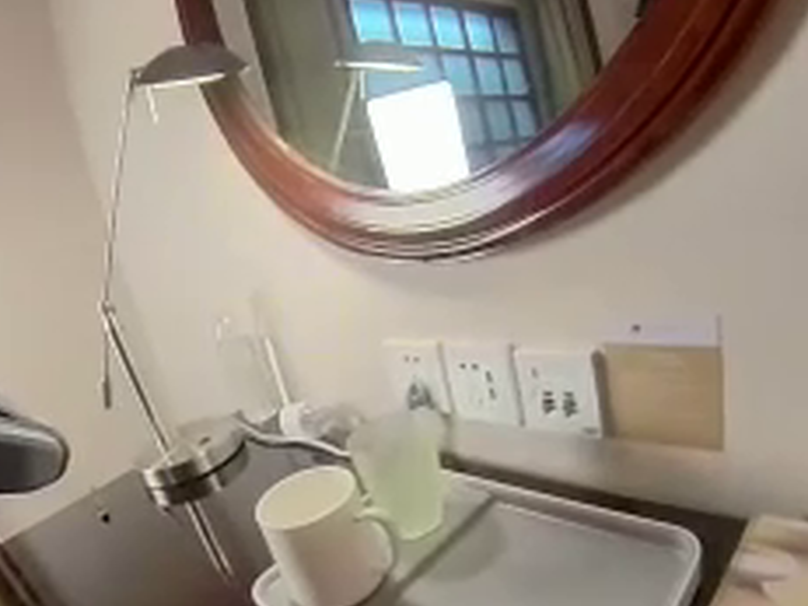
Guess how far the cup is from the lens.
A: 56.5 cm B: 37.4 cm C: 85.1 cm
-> B
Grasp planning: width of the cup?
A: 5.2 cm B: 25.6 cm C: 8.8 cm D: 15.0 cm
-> C
